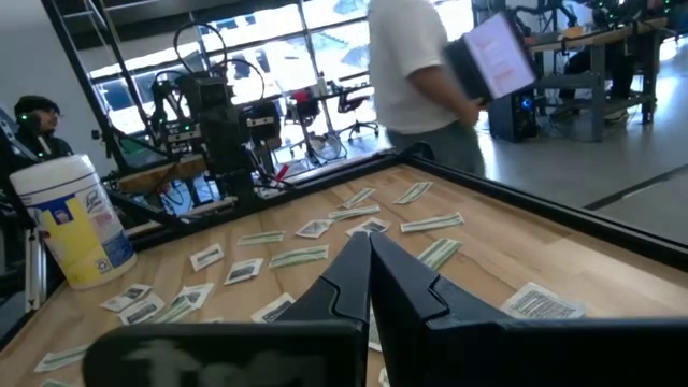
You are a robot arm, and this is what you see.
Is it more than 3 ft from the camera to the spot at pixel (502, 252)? No
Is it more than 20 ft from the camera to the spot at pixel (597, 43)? No
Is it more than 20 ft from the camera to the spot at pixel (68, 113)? No
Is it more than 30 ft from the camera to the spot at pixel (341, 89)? No
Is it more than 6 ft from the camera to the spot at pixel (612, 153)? Yes
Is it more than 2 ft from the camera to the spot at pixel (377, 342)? No
